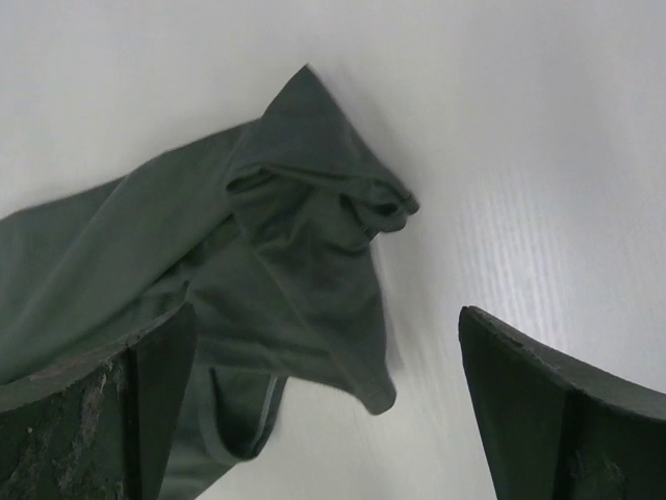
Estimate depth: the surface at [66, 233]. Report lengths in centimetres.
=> 28.4 centimetres
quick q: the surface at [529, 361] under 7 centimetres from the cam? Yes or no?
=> no
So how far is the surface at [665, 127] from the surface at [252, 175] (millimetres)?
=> 215 millimetres
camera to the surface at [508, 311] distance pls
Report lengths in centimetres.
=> 24.4 centimetres
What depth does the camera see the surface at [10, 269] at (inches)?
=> 11.5 inches
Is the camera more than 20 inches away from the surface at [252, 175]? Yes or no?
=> no
